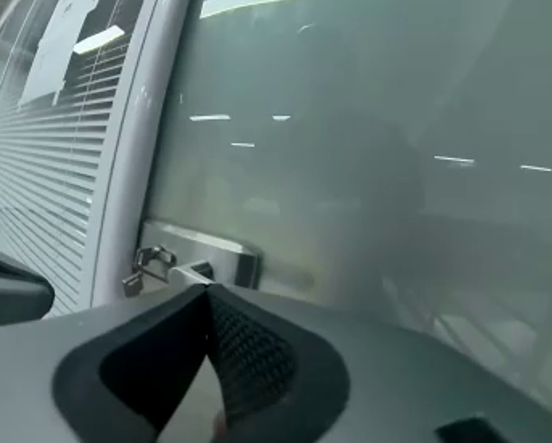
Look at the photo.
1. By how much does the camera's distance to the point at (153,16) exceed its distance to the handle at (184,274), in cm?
5.1 centimeters
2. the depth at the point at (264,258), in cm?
26.2 centimeters
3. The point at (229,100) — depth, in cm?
26.9 centimeters
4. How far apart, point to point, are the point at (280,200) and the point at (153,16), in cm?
34.0 centimeters
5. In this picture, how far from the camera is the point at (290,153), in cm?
25.1 centimeters
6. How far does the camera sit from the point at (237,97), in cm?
26.6 centimeters
